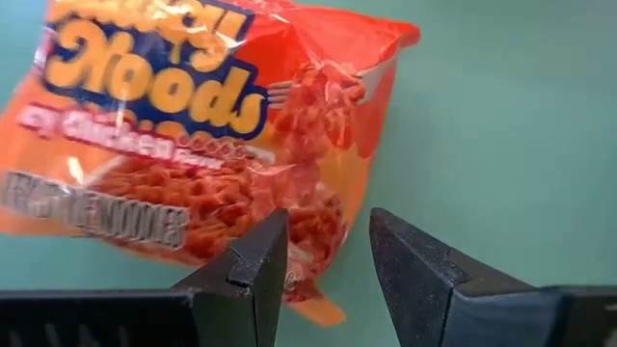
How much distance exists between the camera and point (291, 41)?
10.2cm

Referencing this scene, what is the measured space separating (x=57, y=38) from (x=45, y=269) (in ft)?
0.360

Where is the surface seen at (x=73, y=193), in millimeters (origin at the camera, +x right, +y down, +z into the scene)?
(-72, 6, 96)

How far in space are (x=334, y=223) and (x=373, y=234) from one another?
14 millimetres

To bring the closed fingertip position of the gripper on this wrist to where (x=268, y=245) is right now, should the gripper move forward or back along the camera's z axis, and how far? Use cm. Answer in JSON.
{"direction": "back", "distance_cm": 3.3}

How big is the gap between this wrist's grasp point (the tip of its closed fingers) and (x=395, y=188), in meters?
0.047

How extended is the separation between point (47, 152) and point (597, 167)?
0.707ft

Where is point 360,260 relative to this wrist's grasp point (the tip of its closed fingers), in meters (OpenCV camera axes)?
(0.013, 0.020, 0.030)

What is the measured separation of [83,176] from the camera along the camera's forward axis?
9.6cm

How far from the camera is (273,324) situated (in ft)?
0.259

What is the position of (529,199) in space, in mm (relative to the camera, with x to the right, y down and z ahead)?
(101, 12, 141)

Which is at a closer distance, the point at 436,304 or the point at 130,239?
the point at 436,304

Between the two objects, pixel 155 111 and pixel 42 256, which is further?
pixel 42 256

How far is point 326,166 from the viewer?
104mm

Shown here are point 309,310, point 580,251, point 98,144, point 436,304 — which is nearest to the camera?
point 436,304

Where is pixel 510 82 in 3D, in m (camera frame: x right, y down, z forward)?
(0.097, -0.043, 0.148)

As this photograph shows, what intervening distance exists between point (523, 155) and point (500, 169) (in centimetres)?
1.2

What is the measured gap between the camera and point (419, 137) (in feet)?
0.480

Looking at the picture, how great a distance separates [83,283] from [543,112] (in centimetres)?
22.8

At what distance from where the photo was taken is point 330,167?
104mm

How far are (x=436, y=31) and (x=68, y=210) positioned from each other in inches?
6.64

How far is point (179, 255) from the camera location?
0.100 meters

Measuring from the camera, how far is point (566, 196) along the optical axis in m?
0.140

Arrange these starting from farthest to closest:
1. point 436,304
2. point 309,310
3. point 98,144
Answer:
point 309,310 → point 98,144 → point 436,304

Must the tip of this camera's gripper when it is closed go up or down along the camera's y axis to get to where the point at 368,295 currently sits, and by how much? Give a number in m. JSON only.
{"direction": "down", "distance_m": 0.035}

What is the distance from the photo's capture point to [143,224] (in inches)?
3.81

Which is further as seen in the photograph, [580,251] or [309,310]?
[580,251]
